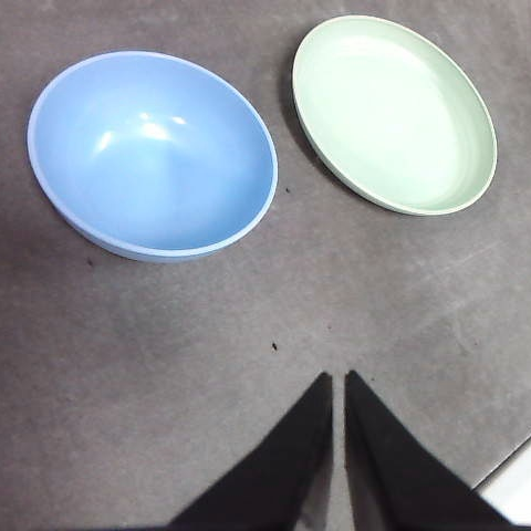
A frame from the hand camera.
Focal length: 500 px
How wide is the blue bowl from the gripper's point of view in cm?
About 13.3 centimetres
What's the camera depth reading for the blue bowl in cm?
About 33.3 centimetres
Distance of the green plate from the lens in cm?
About 45.4 centimetres
